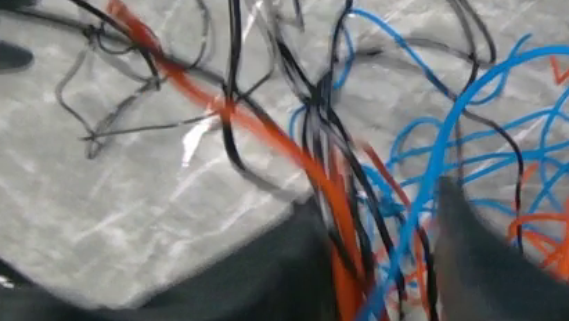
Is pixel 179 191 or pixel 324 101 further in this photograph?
pixel 179 191

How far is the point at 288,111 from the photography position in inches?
11.22

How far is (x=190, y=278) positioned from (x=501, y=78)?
0.19 meters

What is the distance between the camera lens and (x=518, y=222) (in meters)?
0.25

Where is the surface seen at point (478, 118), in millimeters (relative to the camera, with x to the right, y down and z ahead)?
(83, -18, 248)

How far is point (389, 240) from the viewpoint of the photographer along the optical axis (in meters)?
0.27

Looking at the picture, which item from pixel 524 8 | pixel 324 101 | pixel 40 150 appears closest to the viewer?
pixel 524 8

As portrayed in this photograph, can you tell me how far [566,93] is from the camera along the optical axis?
0.23 metres

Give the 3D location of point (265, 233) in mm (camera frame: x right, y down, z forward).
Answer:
(-3, 12, 108)

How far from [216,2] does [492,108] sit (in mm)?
140

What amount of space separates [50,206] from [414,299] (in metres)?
0.20

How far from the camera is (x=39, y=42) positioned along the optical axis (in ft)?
1.11

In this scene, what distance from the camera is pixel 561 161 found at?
0.774ft

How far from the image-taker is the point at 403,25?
0.26 metres

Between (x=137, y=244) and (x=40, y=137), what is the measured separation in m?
0.08

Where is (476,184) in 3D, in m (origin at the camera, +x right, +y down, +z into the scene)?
(0.083, 0.011, 0.252)

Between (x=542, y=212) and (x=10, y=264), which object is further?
(x=10, y=264)

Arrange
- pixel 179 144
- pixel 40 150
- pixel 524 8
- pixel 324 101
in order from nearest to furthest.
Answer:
pixel 524 8
pixel 324 101
pixel 179 144
pixel 40 150

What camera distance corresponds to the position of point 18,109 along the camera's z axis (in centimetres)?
35.0

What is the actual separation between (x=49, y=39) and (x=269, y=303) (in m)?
0.30

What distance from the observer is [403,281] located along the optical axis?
0.27 metres

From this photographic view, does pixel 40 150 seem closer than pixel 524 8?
No

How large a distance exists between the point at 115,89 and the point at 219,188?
0.245ft
